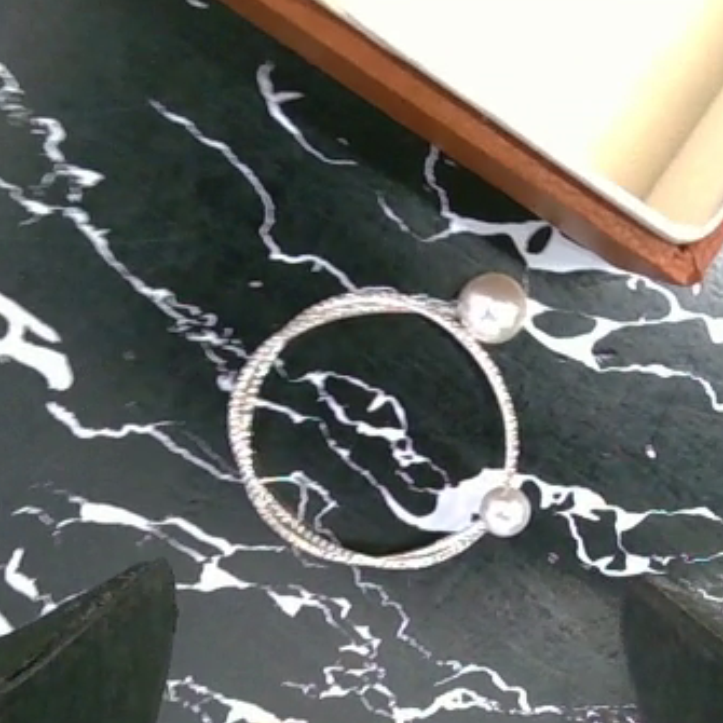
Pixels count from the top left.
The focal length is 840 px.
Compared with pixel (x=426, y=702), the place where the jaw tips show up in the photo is higher.
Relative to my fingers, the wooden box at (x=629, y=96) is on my right.
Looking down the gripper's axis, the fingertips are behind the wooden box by 95 mm.
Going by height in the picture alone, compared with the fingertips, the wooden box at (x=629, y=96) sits higher.
